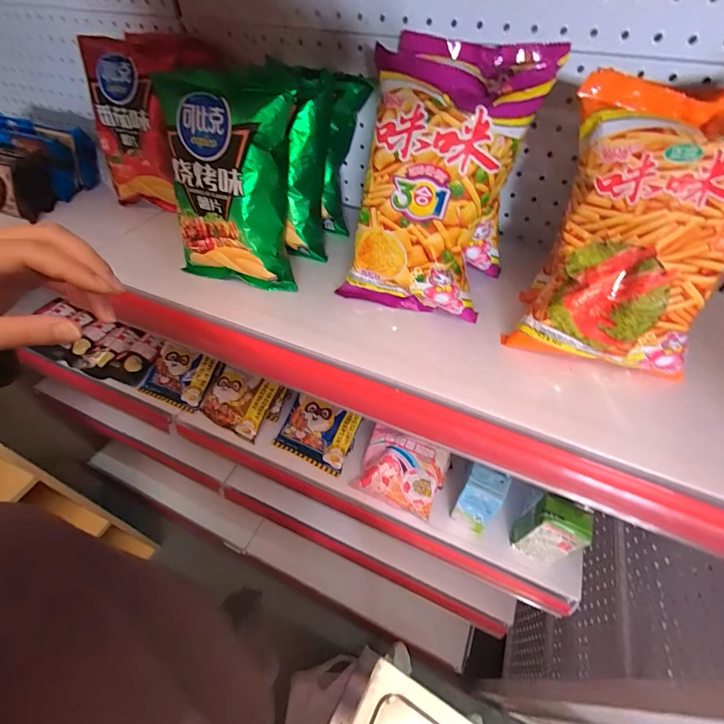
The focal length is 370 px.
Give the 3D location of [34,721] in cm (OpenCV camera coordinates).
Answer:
(-28.9, 31.7, 32.8)

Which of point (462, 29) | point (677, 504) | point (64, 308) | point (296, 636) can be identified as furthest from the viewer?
point (296, 636)

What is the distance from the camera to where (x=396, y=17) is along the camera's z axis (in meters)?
0.374

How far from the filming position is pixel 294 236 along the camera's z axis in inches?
16.17

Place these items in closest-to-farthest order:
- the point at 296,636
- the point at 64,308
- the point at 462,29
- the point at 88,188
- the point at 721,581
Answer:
the point at 462,29 < the point at 721,581 < the point at 88,188 < the point at 64,308 < the point at 296,636

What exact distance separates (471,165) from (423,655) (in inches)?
48.00

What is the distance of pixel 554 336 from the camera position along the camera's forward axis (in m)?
0.317

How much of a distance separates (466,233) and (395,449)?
0.363 m

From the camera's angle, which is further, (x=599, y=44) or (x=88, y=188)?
(x=88, y=188)

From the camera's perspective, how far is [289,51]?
438 millimetres

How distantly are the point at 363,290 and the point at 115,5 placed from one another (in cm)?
52.7

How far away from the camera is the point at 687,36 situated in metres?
0.304

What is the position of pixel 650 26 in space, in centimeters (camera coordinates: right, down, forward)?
(24.1, -28.0, 31.0)

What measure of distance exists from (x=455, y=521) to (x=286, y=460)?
0.936 feet

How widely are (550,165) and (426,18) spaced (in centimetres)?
19.3

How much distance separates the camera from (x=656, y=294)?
0.265 meters

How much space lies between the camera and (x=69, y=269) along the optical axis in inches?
9.27

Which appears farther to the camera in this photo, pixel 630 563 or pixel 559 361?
pixel 630 563

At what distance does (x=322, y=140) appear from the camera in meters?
0.372

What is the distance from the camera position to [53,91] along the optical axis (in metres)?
0.657

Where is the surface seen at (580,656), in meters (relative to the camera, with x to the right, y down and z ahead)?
(0.382, 0.516, 0.650)

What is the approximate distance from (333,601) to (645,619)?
0.852m

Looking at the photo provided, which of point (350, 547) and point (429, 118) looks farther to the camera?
point (350, 547)
